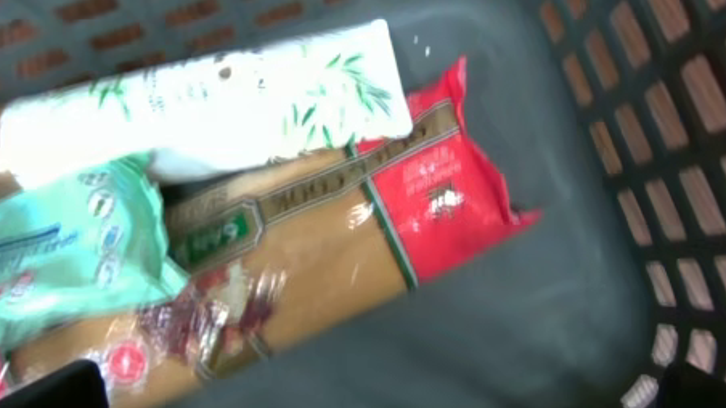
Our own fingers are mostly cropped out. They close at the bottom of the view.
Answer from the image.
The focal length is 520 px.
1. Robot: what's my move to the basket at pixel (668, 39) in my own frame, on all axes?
10.6 cm right; 4.5 cm up; 12.2 cm forward
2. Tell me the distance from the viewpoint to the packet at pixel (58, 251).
about 22.1 cm
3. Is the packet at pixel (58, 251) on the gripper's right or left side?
left
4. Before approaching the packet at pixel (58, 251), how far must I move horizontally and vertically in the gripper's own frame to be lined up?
13.4 cm left; 4.2 cm down
